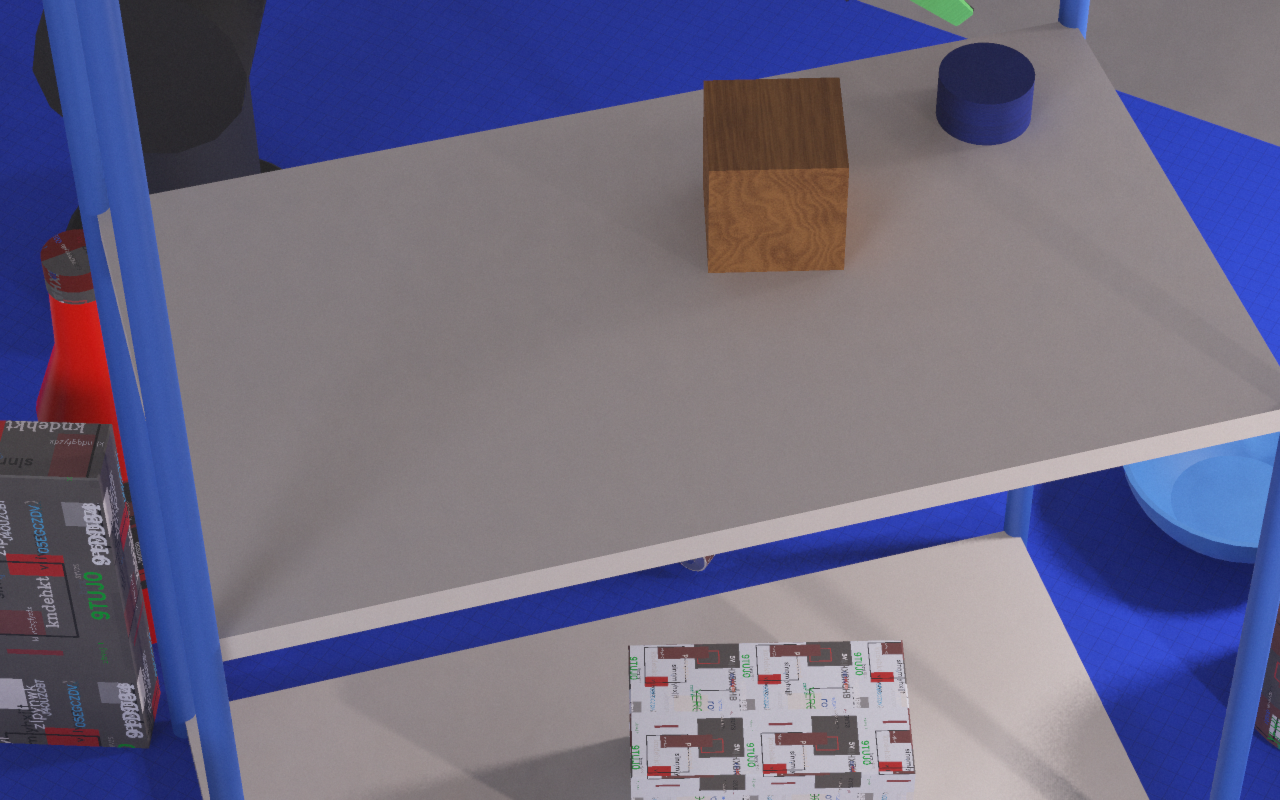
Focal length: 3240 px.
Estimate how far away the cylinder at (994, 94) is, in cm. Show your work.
Real size ~ 3.8 cm
Edges: (937, 89), (1032, 98)
Apparent size = sqrt((1032 - 937)**2 + (98 - 89)**2) = 95 px
Distance from the camera = focal length * real size / apparent size = 3240 * 3.8 / 95 = 129.6 cm
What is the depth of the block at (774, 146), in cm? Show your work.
Real size ~ 7.4 cm
Edges: (773, 79), (778, 270)
Apparent size = sqrt((778 - 773)**2 + (270 - 79)**2) = 191 px
Distance from the camera = focal length * real size / apparent size = 3240 * 7.4 / 191 = 125.5 cm
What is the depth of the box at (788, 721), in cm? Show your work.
Real size ~ 12.2 cm
Edges: (630, 725), (909, 719)
Apparent size = sqrt((909 - 630)**2 + (725 - 719)**2) = 279 px
Distance from the camera = focal length * real size / apparent size = 3240 * 12.2 / 279 = 141.7 cm
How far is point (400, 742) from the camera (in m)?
1.497
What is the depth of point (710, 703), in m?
1.427
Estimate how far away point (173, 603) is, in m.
1.450
